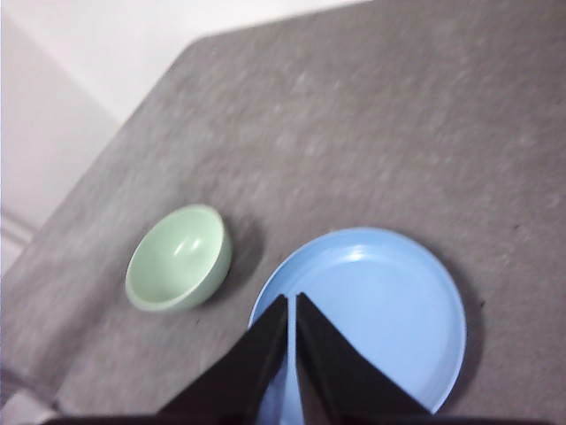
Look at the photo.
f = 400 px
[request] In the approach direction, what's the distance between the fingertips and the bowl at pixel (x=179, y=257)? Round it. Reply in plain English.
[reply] In the gripper's forward direction, the gap from the tips to the bowl at pixel (x=179, y=257) measures 37 cm.
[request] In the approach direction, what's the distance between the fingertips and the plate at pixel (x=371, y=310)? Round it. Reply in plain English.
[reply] In the gripper's forward direction, the gap from the tips to the plate at pixel (x=371, y=310) measures 21 cm.
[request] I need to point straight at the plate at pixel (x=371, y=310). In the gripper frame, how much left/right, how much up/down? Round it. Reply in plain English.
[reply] Aligning the claw with the plate at pixel (x=371, y=310) in the gripper frame takes 8 cm right and 15 cm down.
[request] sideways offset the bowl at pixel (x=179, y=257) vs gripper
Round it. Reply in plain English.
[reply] To line the gripper up with the bowl at pixel (x=179, y=257), it needs to move 15 cm left.
